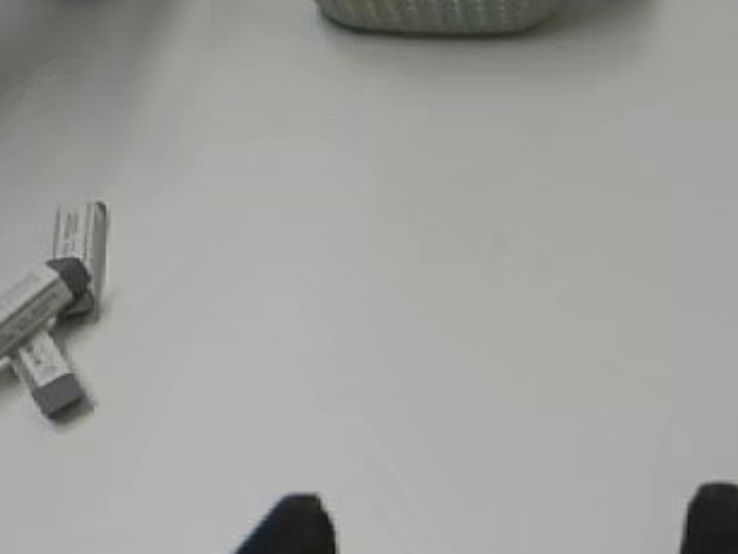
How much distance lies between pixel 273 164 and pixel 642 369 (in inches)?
7.34

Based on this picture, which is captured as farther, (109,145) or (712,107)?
(109,145)

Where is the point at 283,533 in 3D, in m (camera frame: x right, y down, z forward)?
(-0.008, 0.023, 0.108)

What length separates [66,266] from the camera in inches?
17.90

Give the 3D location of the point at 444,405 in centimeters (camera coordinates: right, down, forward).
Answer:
(2.6, 4.5, 41.2)

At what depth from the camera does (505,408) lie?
1.334 ft

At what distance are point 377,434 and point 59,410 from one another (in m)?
0.117

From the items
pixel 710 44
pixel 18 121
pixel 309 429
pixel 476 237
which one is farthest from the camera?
pixel 18 121

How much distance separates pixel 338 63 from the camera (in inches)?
21.46

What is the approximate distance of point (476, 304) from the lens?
0.439m

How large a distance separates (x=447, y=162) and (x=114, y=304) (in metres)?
0.143

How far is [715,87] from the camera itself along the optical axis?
0.494 meters

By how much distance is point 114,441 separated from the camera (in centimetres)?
42.8

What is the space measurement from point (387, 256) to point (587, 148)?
0.316ft

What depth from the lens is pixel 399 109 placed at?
1.699 ft

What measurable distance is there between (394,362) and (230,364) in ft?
0.199

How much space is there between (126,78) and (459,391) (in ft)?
0.789

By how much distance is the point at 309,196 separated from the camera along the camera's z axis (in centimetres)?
49.2

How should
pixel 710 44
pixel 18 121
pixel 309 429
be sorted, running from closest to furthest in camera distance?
pixel 309 429
pixel 710 44
pixel 18 121

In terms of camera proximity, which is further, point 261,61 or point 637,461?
point 261,61

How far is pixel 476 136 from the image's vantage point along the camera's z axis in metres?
0.499

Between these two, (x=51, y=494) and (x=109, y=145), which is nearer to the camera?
(x=51, y=494)

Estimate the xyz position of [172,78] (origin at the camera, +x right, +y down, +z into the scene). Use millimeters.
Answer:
(-87, -89, 557)
